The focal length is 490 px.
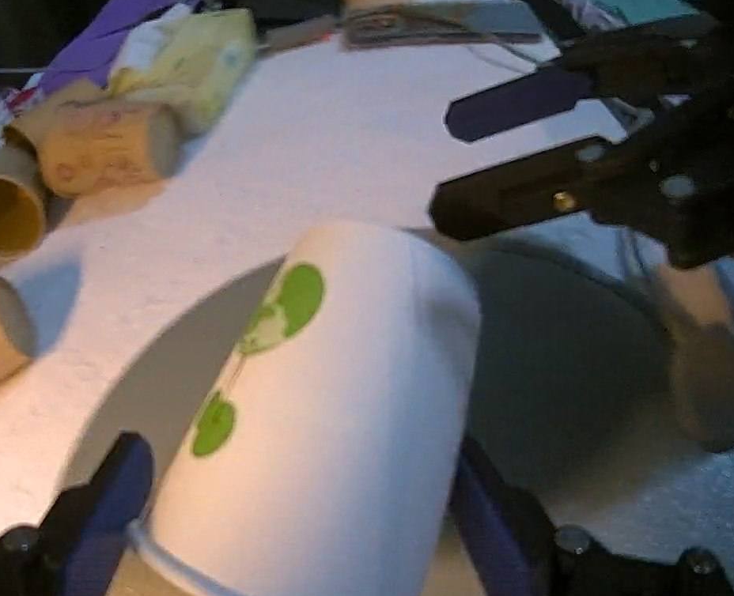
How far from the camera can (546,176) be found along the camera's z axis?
4.40 inches

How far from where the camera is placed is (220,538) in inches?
2.78

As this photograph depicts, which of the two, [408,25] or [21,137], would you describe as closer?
[21,137]

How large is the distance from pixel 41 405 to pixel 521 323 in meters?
0.243

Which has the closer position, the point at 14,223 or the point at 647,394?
the point at 647,394

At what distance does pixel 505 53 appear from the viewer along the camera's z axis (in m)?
0.333

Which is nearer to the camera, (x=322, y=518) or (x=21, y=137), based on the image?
(x=322, y=518)

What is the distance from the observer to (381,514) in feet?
0.255

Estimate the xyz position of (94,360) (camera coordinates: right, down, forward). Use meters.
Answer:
(-0.142, 0.032, 0.224)

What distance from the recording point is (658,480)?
0.151 metres

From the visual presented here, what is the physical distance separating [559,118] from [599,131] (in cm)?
2.7

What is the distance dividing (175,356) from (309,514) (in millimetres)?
162

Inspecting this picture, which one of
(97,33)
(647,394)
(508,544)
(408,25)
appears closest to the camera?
(508,544)

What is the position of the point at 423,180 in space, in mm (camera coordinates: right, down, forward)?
(32, -65, 264)

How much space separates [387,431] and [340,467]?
0.011m

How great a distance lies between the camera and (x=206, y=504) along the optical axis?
0.075m

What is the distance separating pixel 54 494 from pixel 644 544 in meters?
0.251

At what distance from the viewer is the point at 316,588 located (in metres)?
0.067

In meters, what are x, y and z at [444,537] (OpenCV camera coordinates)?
(0.030, 0.083, 0.154)

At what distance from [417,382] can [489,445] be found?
0.312 ft

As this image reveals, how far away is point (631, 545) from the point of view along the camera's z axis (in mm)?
139

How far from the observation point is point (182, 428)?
19.1 cm

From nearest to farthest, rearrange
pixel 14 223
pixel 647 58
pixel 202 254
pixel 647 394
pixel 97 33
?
pixel 647 58 < pixel 647 394 < pixel 202 254 < pixel 14 223 < pixel 97 33
